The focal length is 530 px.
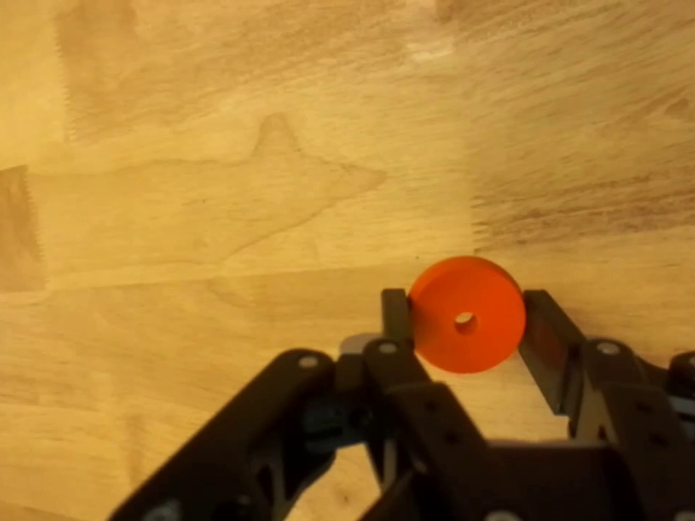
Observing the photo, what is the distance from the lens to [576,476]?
0.087 metres

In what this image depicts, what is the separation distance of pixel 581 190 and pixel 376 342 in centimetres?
10.1

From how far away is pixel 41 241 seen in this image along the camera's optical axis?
333 millimetres

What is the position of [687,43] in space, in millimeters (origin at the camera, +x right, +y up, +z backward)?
(105, 67, -161)

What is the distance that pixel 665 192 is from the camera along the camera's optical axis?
169 millimetres

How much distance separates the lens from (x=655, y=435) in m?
0.087

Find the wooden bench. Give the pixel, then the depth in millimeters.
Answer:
(191, 217), 271 millimeters

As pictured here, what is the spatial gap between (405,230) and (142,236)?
15.3 centimetres

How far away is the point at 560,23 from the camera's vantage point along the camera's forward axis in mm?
177

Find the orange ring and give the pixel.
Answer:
[466, 352]

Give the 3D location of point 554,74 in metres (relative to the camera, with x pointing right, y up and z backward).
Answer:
(0.071, 0.064, -0.180)

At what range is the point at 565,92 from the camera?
179 millimetres

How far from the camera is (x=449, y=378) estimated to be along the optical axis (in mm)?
216

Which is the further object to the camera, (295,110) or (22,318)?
(22,318)

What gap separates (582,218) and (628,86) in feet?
0.148

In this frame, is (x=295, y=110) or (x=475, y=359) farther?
(x=295, y=110)

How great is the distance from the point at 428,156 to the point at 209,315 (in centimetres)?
14.1

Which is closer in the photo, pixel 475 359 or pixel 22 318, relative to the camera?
pixel 475 359

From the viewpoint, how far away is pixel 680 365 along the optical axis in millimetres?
115
